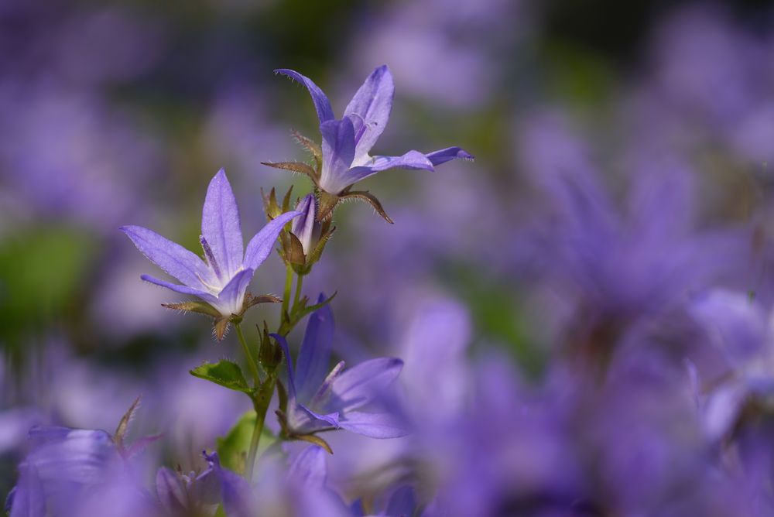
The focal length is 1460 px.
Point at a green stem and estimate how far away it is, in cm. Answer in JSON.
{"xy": [259, 422], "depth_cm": 20.7}
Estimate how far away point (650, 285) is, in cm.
32.2
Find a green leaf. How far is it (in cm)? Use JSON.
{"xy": [224, 375], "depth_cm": 20.9}
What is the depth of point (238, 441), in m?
0.219
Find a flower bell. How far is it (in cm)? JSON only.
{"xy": [355, 144], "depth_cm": 21.7}
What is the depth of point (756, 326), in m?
0.256
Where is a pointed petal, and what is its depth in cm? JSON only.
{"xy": [223, 224], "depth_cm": 21.8}
